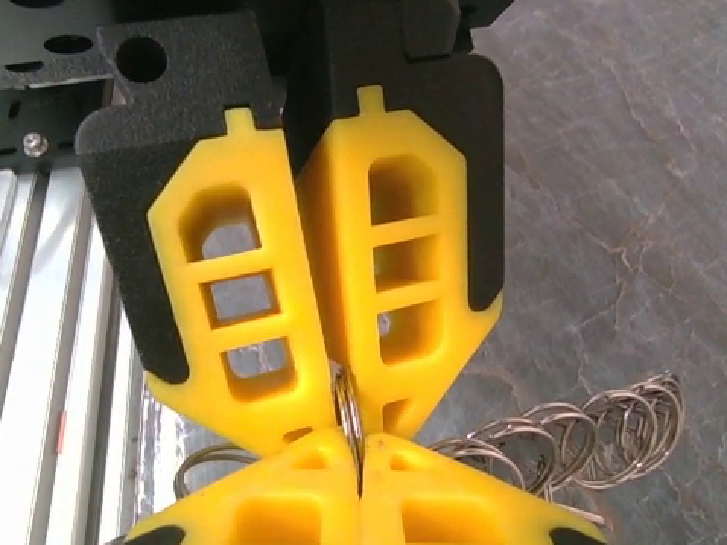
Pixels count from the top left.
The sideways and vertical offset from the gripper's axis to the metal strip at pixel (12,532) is 146 millimeters left and 143 millimeters down.
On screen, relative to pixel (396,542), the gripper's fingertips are higher.
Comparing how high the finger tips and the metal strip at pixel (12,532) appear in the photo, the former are higher.
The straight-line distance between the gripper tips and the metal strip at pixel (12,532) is 226 millimeters.
